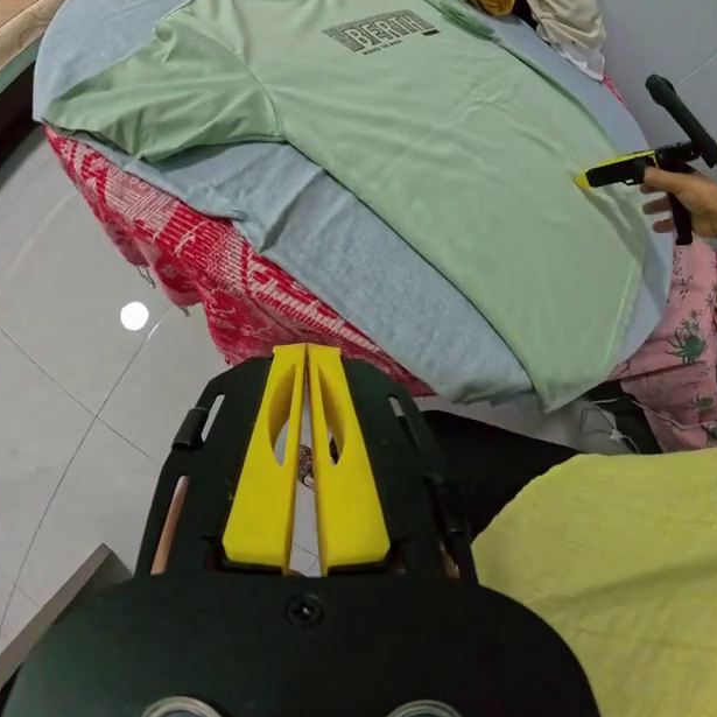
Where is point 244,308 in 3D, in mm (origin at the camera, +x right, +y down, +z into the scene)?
(-96, -43, 264)

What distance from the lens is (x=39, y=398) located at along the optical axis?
0.747 metres

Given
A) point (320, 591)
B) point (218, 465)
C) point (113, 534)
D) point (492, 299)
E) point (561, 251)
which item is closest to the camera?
point (320, 591)

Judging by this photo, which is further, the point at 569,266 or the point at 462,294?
the point at 569,266

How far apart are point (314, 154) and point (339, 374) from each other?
235 millimetres

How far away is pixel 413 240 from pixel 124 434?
3.351 ft

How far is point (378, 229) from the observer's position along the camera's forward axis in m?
0.273

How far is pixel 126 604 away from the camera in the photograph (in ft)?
0.125

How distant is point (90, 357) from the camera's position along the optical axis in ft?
2.706

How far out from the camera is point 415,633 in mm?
45

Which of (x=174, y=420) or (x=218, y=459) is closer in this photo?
(x=218, y=459)

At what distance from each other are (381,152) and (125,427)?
1030mm

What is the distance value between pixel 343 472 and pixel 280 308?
18.5 cm

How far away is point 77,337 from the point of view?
814 millimetres

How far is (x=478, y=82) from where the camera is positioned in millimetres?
354

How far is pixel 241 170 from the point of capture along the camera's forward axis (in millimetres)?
239

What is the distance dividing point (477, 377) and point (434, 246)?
122mm

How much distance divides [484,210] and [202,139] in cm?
27.8

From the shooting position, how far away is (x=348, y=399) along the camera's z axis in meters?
0.098

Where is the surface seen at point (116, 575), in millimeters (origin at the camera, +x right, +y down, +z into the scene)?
(-796, 763, 775)

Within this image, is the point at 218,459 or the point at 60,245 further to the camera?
the point at 60,245

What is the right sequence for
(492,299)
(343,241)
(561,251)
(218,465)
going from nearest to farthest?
1. (218,465)
2. (343,241)
3. (492,299)
4. (561,251)

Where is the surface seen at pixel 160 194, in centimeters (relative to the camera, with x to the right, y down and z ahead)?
(-15.8, -13.7, 21.7)
